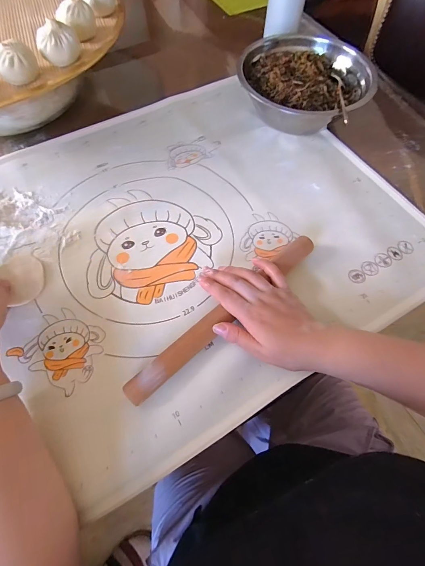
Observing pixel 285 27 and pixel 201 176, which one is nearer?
pixel 201 176

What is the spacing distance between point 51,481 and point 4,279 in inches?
9.08

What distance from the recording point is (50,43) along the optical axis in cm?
33.8

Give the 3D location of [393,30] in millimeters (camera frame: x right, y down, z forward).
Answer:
(545, -761, 899)

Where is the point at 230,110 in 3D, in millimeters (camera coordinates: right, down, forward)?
(30, -299, 515)

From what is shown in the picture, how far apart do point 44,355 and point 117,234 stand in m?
0.172

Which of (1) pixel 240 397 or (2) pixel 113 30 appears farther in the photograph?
(2) pixel 113 30

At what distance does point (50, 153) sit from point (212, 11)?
0.501 metres

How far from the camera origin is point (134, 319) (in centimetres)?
34.8

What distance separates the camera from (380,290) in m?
0.362

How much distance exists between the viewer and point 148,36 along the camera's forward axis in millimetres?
649

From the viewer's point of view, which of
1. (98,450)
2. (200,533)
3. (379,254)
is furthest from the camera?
(379,254)

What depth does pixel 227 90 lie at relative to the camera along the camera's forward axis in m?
0.540

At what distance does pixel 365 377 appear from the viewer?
10.95 inches

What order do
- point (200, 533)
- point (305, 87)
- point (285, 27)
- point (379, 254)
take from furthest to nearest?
point (285, 27) > point (305, 87) > point (379, 254) > point (200, 533)

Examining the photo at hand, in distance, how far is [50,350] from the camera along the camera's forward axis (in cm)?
33.2

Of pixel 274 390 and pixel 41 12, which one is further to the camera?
pixel 41 12

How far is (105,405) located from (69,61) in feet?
1.298

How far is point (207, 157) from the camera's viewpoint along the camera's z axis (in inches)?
17.99

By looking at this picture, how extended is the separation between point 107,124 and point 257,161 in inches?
10.09

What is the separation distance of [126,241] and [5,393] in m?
0.213

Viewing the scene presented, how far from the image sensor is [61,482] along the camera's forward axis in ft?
0.869

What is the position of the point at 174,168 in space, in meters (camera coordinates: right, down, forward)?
(-0.057, -0.174, 0.452)
